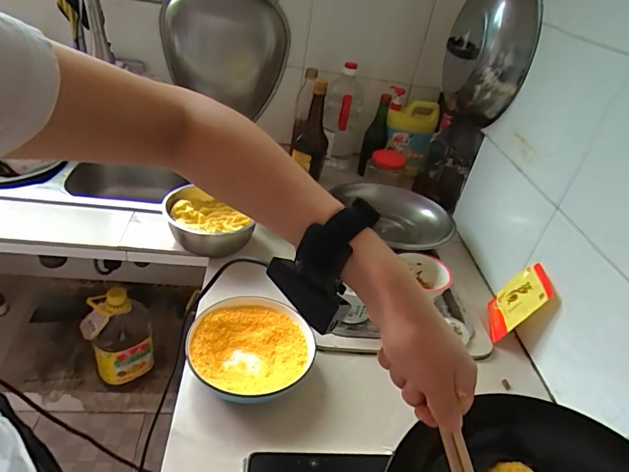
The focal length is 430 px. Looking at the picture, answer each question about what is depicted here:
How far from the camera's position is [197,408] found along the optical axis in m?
0.60

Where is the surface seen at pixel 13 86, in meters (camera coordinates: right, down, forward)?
(-0.148, -0.074, 0.213)

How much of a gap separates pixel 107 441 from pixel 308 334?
1.01 meters

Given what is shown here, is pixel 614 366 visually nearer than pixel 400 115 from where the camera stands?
Yes

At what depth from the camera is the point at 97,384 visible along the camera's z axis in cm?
132.8

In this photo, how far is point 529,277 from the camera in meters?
0.79

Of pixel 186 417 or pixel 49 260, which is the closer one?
pixel 186 417

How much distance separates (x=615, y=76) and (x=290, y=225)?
631mm

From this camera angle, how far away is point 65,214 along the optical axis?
955mm

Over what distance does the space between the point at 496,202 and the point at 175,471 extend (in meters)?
0.83

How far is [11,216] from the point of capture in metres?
0.93

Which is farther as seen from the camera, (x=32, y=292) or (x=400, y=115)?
(x=32, y=292)

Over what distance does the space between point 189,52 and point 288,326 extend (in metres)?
0.98

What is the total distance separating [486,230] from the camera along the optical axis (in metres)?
1.04

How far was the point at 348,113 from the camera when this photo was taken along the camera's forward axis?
1.22 meters

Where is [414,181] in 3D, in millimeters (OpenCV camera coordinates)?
(290, -158, 1249)

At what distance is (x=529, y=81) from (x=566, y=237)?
36.5 centimetres

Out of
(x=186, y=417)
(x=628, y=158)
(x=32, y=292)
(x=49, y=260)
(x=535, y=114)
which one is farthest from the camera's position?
(x=32, y=292)

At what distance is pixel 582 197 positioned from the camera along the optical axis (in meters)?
0.72

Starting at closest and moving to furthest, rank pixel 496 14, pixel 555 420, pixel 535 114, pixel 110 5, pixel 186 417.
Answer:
pixel 555 420
pixel 186 417
pixel 535 114
pixel 496 14
pixel 110 5

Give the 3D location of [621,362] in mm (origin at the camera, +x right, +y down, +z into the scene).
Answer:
(441, 182, 619)

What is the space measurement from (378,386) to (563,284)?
1.200 feet

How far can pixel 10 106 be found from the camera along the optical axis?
214 mm
